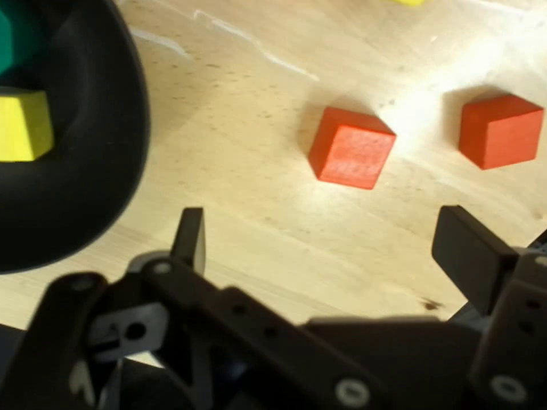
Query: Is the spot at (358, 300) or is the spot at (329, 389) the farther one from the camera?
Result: spot at (358, 300)
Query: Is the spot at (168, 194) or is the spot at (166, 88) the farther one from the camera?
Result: spot at (168, 194)
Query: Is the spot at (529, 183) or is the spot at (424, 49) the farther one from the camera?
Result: spot at (529, 183)
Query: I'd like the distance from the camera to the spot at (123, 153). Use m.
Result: 0.204
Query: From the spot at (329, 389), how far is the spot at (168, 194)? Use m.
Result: 0.217
